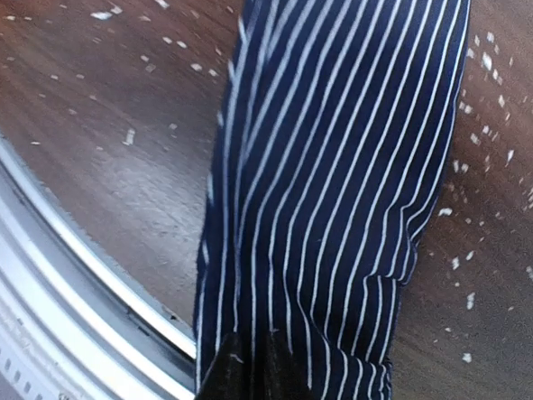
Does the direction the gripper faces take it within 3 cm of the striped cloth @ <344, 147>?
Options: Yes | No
No
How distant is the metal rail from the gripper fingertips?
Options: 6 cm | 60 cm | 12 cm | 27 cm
12 cm
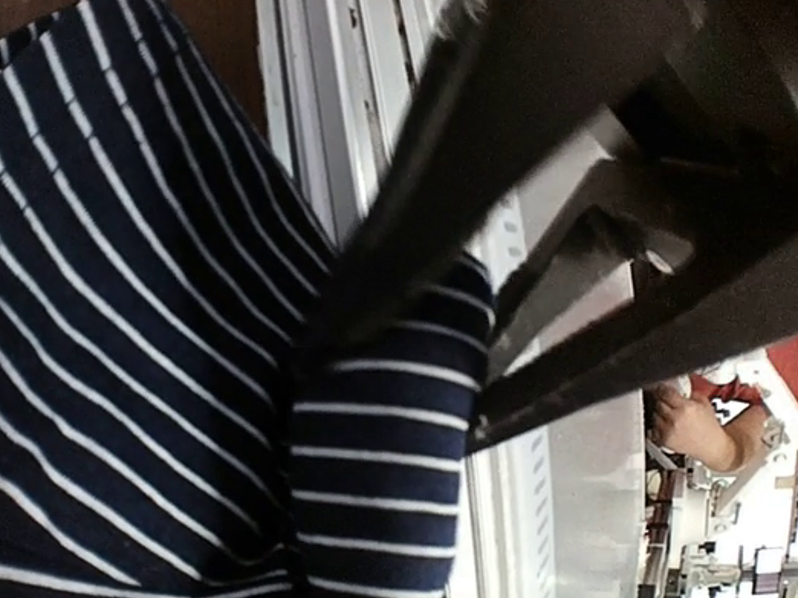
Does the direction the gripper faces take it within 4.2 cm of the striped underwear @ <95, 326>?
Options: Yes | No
No
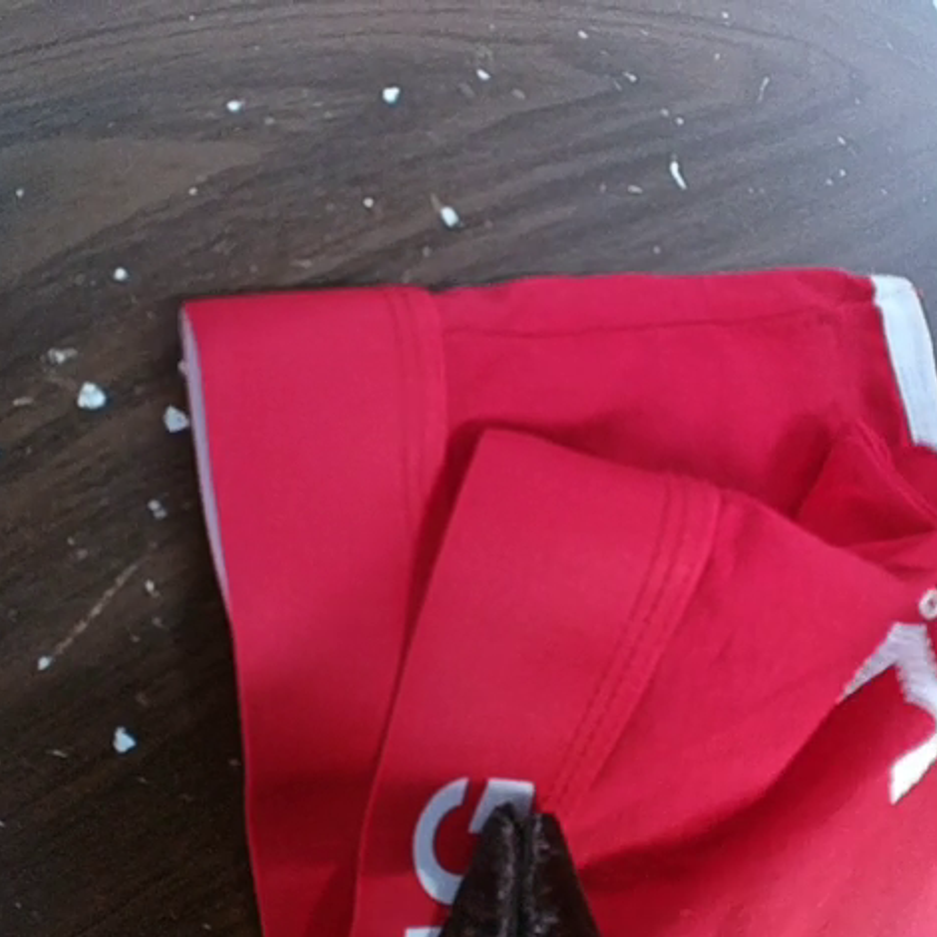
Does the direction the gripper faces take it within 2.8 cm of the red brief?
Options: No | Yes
No
